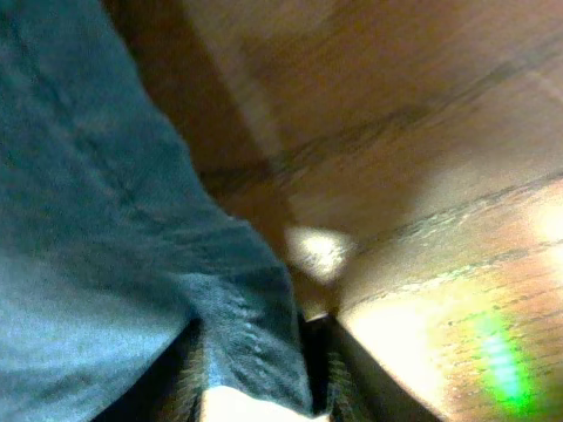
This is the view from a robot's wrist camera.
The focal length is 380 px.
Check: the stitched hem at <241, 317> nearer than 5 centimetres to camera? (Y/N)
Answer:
N
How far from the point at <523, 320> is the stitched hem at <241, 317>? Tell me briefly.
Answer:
About 6.4 centimetres.
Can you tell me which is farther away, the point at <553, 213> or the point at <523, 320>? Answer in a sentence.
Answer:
The point at <523, 320>, it's more distant.
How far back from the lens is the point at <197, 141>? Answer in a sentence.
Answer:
The depth is 6.1 centimetres.
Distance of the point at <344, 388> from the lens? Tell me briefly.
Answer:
About 7.3 centimetres from the camera.
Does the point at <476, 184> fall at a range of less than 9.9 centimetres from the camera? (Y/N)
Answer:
Y
